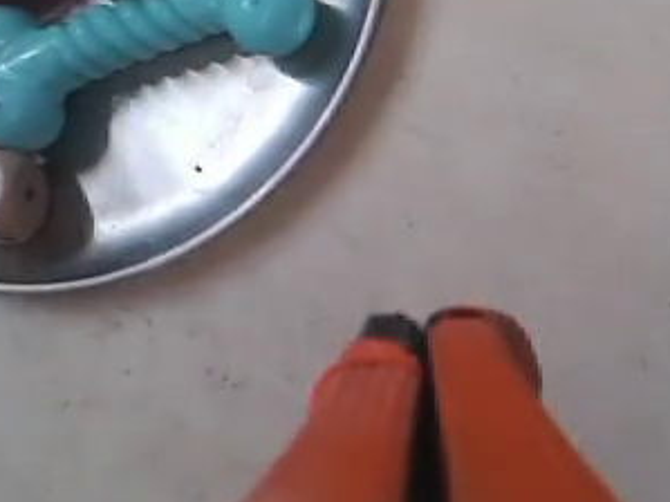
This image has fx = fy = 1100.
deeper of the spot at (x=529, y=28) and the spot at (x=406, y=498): spot at (x=529, y=28)
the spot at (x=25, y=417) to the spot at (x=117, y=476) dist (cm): 4.3
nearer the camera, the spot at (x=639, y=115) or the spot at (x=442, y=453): spot at (x=442, y=453)
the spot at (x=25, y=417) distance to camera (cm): 42.6
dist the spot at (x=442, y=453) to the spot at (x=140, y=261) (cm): 31.6
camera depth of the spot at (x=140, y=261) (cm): 40.3
